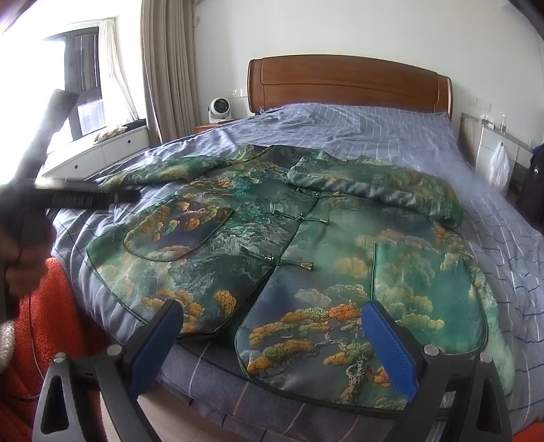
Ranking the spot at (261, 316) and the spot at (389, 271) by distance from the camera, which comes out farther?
The spot at (389, 271) is the more distant one.
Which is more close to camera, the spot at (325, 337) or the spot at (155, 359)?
Looks like the spot at (155, 359).
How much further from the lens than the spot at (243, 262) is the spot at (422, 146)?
84.2 cm, approximately.
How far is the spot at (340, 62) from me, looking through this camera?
Roughly 161.7 cm from the viewpoint.
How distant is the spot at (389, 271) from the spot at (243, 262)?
Just about 16.7 cm.
